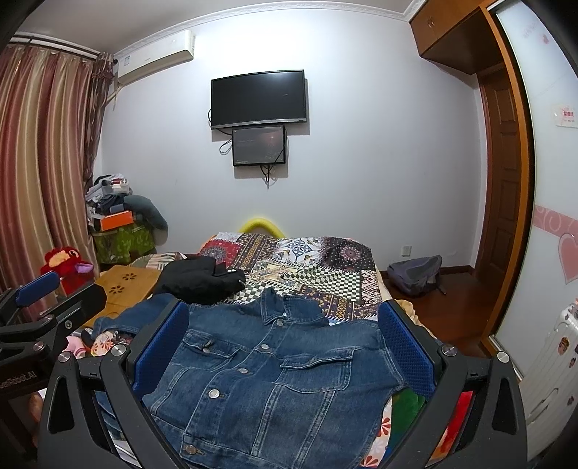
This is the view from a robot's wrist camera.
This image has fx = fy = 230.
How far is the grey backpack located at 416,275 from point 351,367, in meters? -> I'd say 1.46 m.
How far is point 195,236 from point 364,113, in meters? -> I'd say 1.74 m.
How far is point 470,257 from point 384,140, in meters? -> I'd say 1.47 m.
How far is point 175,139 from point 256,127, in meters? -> I'd say 0.74 m.
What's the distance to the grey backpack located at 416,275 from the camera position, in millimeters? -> It's about 1487 mm away.
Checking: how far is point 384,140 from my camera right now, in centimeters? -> The camera is 155 cm from point 384,140.
